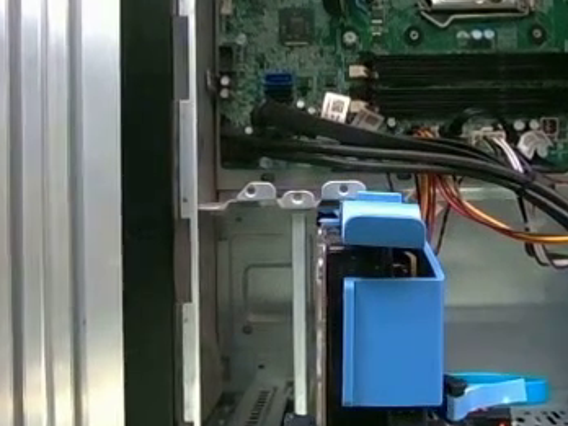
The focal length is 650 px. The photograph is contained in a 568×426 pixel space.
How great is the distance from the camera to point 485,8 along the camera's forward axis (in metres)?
0.371

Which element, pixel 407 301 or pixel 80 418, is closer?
pixel 407 301

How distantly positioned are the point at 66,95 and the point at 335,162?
201 mm

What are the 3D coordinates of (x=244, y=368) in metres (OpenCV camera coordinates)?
(-0.024, 0.096, 0.409)

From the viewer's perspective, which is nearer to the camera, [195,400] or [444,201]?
[195,400]

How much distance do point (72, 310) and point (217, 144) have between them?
5.66 inches

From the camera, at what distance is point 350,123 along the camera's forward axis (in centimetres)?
32.5

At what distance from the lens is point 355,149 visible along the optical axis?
31.6cm

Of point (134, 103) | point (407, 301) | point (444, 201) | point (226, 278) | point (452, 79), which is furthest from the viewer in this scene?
point (226, 278)

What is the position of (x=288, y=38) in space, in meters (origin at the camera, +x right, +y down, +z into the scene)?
(0.003, -0.106, 0.387)

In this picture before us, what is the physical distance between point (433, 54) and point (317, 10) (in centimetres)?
7.5

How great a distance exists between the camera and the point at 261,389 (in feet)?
1.294

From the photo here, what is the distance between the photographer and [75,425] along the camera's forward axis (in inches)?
16.86

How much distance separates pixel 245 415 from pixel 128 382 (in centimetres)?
12.0

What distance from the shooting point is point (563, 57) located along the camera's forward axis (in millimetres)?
368

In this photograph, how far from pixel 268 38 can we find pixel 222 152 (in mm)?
75

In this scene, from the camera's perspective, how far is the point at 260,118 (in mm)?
343

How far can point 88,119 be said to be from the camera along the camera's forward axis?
16.55 inches

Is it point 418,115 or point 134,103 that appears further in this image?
point 418,115

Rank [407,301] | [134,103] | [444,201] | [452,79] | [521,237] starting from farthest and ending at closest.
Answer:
[452,79]
[444,201]
[521,237]
[134,103]
[407,301]

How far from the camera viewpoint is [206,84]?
375 millimetres

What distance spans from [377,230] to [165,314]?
13.0 centimetres

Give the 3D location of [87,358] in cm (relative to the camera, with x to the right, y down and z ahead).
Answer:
(-12.4, 9.2, 42.5)
